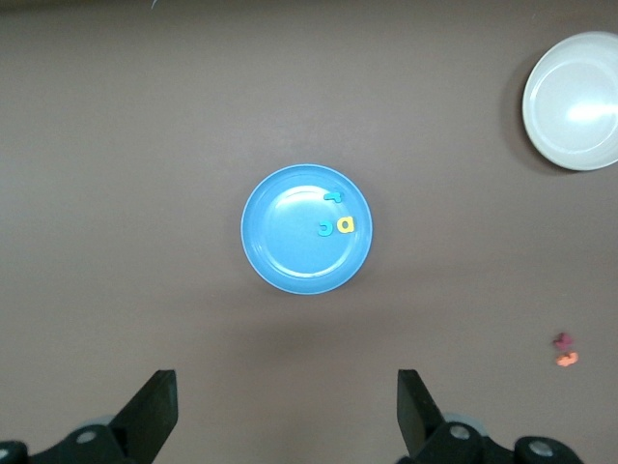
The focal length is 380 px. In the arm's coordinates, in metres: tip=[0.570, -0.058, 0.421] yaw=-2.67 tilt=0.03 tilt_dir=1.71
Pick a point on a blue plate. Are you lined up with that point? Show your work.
Blue plate: at (305, 226)
Spot straight below the gripper: (308, 243)
Offset right in the image ≈ -0.004 m
Offset up in the image ≈ 0.026 m
Image right, in the arm's axes = (cos(yaw), sin(yaw)) = (cos(-2.67), sin(-2.67)) = (-0.891, -0.454)
Image up, in the arm's axes = (-sin(yaw), cos(yaw)) = (0.454, -0.891)
Move = offset right × image right + offset up × image up = -0.004 × (-0.891, -0.454) + 0.026 × (0.454, -0.891) = (0.015, -0.021) m
Target = tip + move = (0.570, -0.058) + (0.015, -0.021) = (0.585, -0.079) m
Distance to move = √(0.015² + (-0.021)²) = 0.026 m
Lined up (within 0.02 m)? 0.026 ≥ 0.02, so no
